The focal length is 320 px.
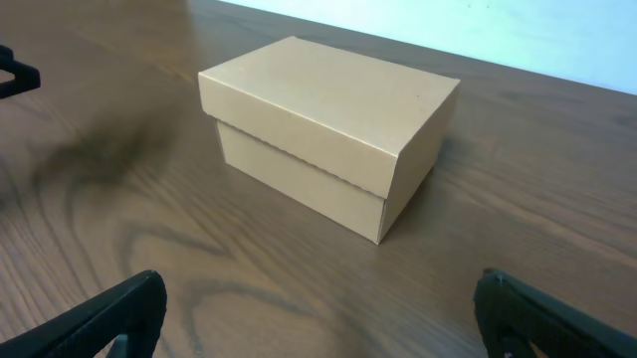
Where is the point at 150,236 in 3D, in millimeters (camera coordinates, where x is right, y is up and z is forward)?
(-148, -53, 289)

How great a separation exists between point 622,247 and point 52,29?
1.030 metres

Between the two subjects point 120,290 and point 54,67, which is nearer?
point 120,290

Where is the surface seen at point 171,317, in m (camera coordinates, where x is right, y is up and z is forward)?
(-0.105, -0.102, 0.234)

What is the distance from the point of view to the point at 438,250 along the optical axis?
27.4 centimetres

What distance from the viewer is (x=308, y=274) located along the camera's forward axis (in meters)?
0.259

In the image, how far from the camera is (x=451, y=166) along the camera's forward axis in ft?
1.157

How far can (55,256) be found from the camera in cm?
27.5

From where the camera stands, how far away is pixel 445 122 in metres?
0.295

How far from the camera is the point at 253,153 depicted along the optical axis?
1.034 ft

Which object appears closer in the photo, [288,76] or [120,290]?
[120,290]

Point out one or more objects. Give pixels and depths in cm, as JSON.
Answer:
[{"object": "container", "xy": [328, 110], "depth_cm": 24.3}]

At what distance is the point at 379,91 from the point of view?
0.879 ft

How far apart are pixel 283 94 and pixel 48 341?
0.225m

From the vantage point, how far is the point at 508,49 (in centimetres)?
52.7

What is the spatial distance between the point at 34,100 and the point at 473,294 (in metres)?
0.621

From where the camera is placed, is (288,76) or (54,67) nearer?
(288,76)

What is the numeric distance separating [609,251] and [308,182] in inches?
10.30
